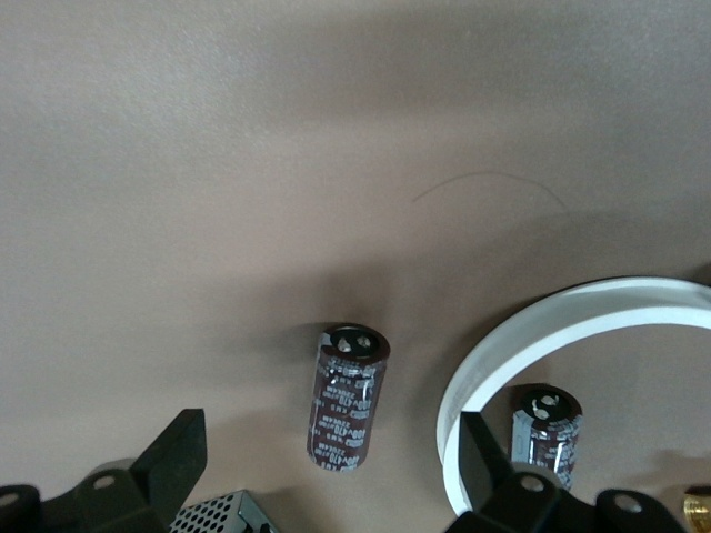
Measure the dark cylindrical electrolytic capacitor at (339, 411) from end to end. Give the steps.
Real span ≈ 6.7 cm
Edge pixels: (326, 469), (359, 325)
Span in the image = √((359 - 326)² + (469 - 325)²) = 148 px
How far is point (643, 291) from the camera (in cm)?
17.5
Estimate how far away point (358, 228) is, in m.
0.174
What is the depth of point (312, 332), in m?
0.195
